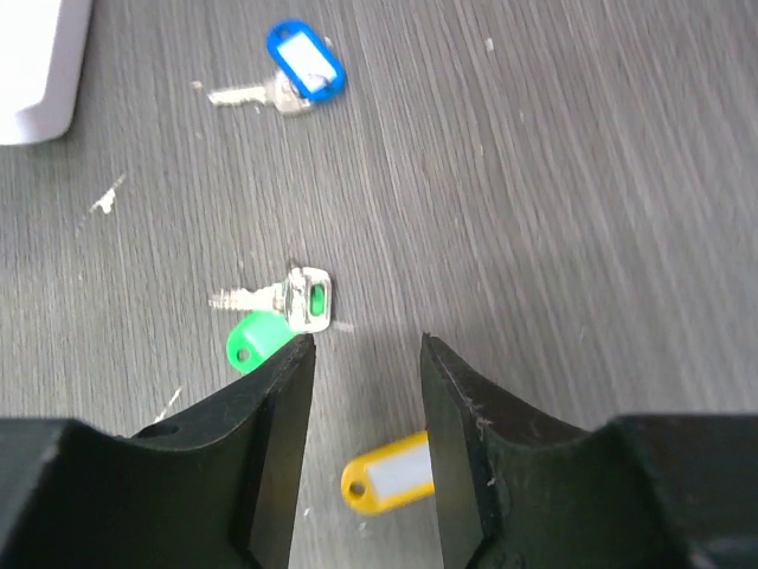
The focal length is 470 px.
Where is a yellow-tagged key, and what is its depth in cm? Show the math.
Pixel: (385, 475)
Endpoints: (378, 448), (400, 507)
Span in pixels = sqrt((400 - 378)^2 + (507 - 448)^2) = 63 px
Actual span ≈ 2.3 cm
Distance from the camera = focal length * actual span / span in pixels = 470 * 2.3 / 63 = 17.2 cm
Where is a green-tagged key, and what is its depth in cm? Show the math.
Pixel: (275, 318)
Endpoints: (229, 361), (282, 315)
Span in pixels = sqrt((282 - 229)^2 + (361 - 315)^2) = 70 px
Actual span ≈ 3.0 cm
Distance from the camera = focal length * actual span / span in pixels = 470 * 3.0 / 70 = 20.1 cm
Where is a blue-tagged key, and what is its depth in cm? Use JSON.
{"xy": [297, 71], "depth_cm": 20.7}
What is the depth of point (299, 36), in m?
0.211
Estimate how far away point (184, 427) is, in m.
0.075
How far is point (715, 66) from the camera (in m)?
0.186
